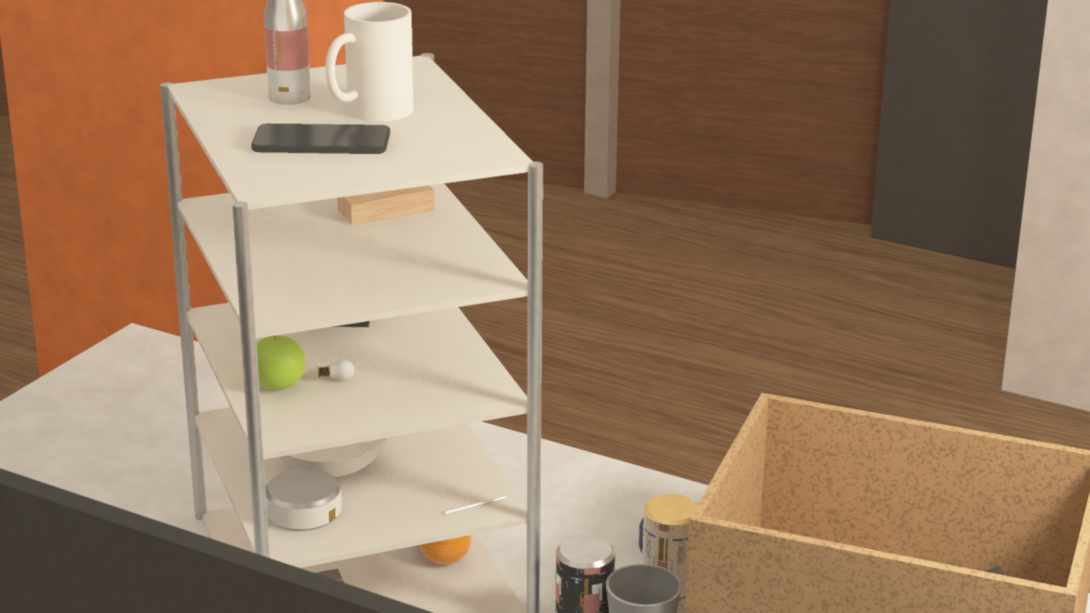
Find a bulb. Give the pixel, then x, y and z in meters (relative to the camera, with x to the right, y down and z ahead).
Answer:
(337,370), at (-0.230, 0.071, 2.237)

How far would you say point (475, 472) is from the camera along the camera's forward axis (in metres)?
2.349

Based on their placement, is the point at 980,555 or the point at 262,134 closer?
the point at 262,134

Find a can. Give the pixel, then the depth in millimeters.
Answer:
(303, 499), 2226 millimeters

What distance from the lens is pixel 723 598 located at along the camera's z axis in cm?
215.2

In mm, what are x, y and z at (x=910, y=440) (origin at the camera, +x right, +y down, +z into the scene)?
(421, 154, 2325)

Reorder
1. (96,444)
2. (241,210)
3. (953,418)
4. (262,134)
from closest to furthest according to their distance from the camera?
1. (241,210)
2. (262,134)
3. (96,444)
4. (953,418)

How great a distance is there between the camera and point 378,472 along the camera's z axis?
2.349m

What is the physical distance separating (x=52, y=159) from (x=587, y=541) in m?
1.587

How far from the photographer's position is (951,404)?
4445mm

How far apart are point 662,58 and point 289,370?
10.665 feet

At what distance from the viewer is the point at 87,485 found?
102.50 inches

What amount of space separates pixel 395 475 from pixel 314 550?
0.584ft

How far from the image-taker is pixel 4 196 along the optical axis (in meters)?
5.469

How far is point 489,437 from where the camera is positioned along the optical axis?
107.26 inches

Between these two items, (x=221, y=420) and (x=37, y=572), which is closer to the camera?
(x=37, y=572)

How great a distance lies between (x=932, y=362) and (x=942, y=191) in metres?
0.647

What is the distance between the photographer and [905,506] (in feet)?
7.751

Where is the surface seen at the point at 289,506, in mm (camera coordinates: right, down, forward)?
(-281, 219, 2218)
